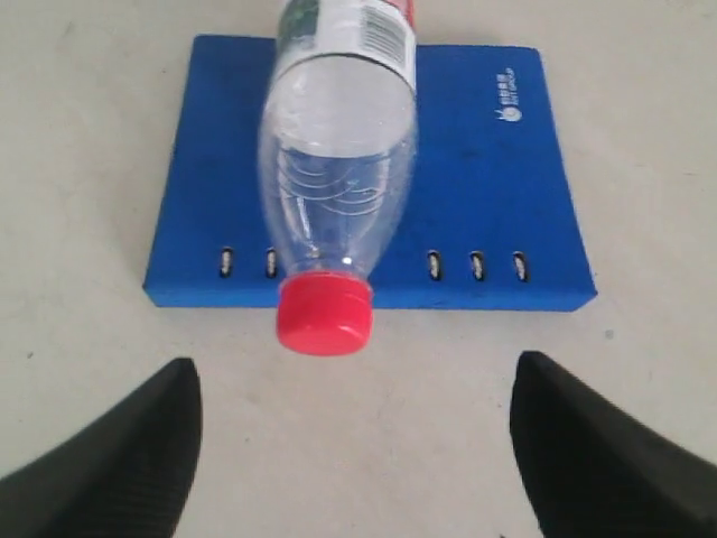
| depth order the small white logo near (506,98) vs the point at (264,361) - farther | small white logo near (506,98) |
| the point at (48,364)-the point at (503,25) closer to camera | point at (48,364) |
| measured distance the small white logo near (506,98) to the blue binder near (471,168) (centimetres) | 5.1 |
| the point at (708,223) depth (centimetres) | 29.1 |
